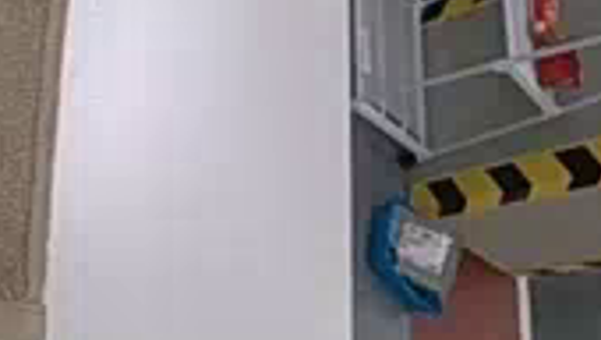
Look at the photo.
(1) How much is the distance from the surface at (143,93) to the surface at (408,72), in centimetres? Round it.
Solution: 208
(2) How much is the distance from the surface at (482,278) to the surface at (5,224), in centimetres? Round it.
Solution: 263
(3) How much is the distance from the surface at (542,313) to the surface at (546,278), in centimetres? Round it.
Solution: 20
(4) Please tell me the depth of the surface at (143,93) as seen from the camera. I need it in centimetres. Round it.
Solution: 36
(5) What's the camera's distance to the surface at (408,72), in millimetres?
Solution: 2388
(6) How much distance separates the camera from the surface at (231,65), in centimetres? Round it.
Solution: 42
